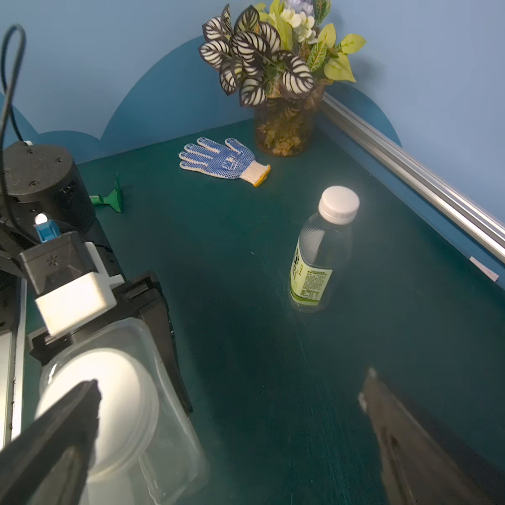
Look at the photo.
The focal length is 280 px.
If the robot visits the blue-dotted work glove first and then the white cap at column 338, row 204, which way does it travel between them, right or left?
right
If this image had been mistakenly mirrored left-to-right, on which side of the blue-dotted work glove would the white cap at column 338, row 204 appear, left or right?
left
If the blue-dotted work glove and the white cap at column 338, row 204 were towed in a line straight toward the camera, would the white cap at column 338, row 204 be in front?
yes
